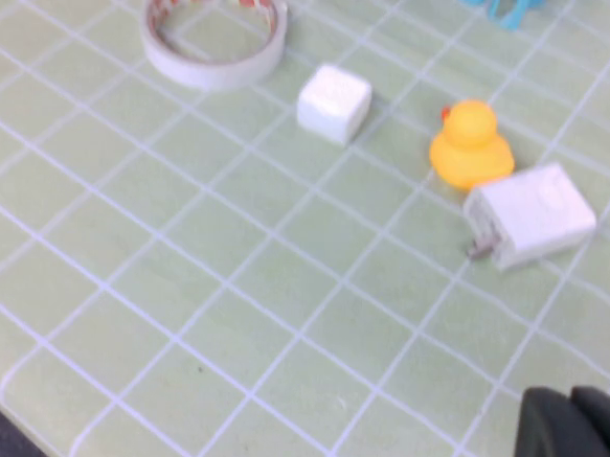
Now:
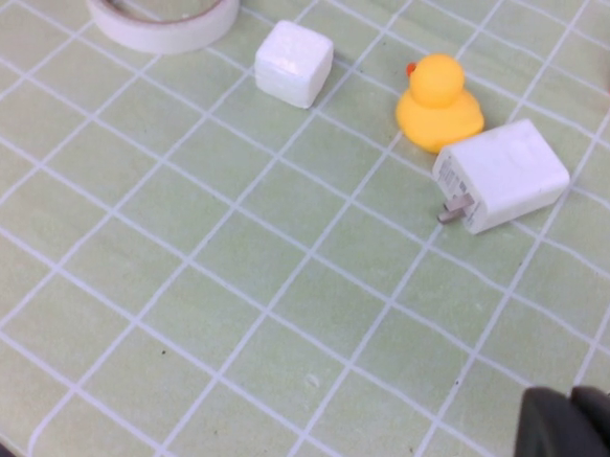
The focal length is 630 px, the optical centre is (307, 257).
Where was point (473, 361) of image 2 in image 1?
[497, 391]
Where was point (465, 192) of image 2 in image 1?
[493, 230]
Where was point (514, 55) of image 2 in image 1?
[544, 101]
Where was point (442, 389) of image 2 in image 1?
[466, 419]
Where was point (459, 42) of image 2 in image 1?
[491, 87]
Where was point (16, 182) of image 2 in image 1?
[70, 204]
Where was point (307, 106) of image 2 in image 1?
[344, 143]
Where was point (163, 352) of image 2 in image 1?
[200, 370]
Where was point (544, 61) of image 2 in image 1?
[574, 108]
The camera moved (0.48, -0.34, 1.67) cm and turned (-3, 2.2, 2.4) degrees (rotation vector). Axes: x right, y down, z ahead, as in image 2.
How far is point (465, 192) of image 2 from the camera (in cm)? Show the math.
Match in image 1: (493, 230)
Lens distortion: small
With the camera's turn undone = (493, 230) rotated by (3, -2.2, -2.4) degrees = (466, 190)
Disparity in y = 190 − 192 = -2 px, too small to triangulate
Estimated depth ≈ 34.6 cm
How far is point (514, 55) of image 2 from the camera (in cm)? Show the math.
Match in image 1: (544, 101)
Lens distortion: small
With the camera's turn undone = (544, 101) rotated by (3, -2.2, -2.4) degrees = (513, 59)
Disparity in y = 59 − 55 = 4 px, too small to triangulate
Estimated depth ≈ 42.4 cm
